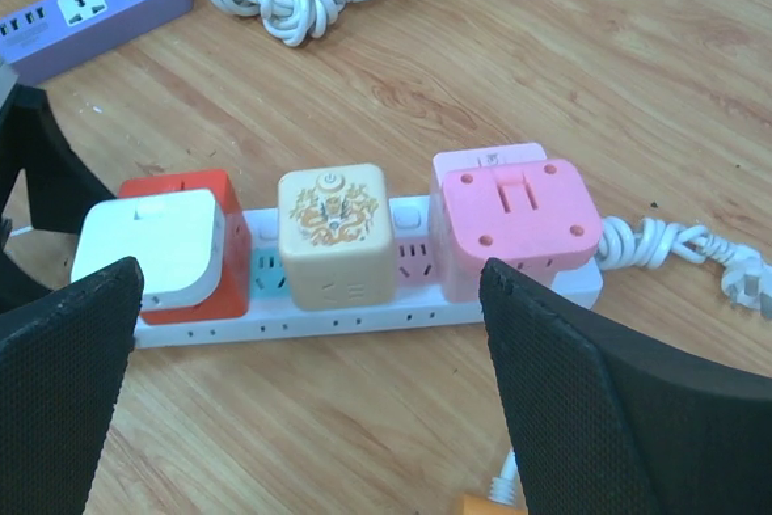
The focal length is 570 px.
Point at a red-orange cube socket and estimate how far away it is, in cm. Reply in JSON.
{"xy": [227, 304], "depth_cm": 29.8}
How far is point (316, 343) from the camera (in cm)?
35.3
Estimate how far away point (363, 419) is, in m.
0.332
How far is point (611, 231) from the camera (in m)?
0.337
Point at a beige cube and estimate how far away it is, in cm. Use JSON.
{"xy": [338, 252], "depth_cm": 25.5}
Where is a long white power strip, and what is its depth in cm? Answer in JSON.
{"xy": [273, 321], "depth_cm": 31.1}
